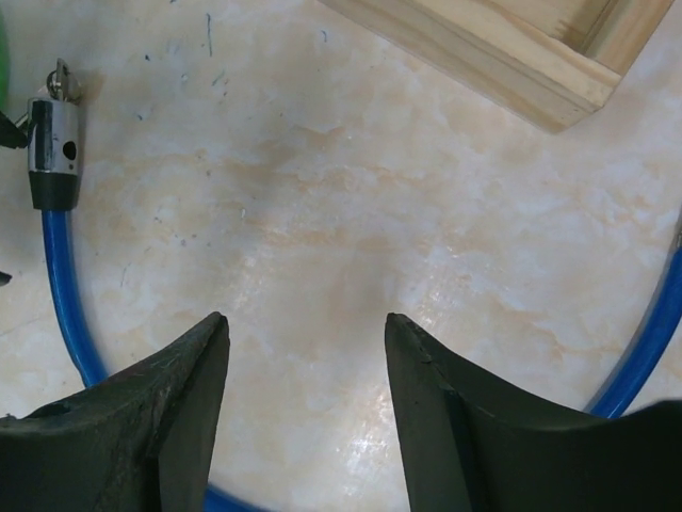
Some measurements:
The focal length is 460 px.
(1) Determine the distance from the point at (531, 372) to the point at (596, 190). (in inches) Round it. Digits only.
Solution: 4
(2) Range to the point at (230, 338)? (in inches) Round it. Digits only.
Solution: 10
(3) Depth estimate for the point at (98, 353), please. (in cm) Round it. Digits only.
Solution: 27
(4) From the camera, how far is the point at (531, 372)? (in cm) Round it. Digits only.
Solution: 26
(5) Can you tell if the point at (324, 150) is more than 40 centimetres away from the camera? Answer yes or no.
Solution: no
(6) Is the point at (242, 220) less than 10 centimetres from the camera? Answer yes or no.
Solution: no
